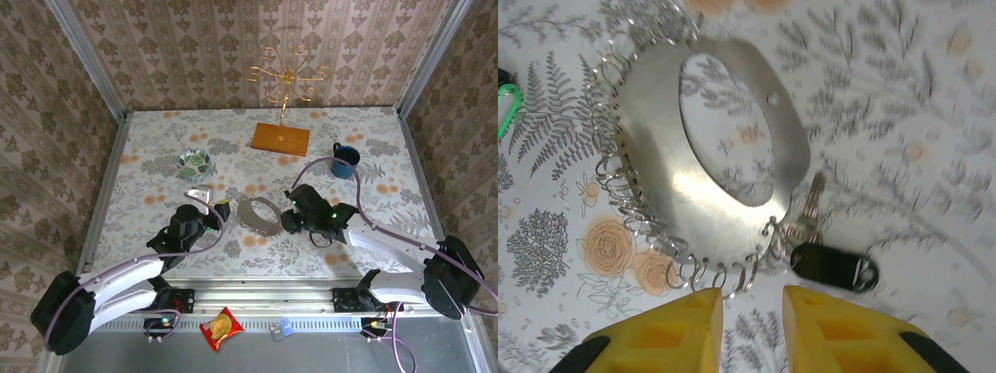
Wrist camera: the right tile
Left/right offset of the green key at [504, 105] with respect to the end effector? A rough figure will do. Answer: 195 millimeters left
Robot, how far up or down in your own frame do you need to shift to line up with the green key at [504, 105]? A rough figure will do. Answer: 29 millimeters up
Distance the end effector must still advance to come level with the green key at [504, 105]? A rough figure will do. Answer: 176 millimeters
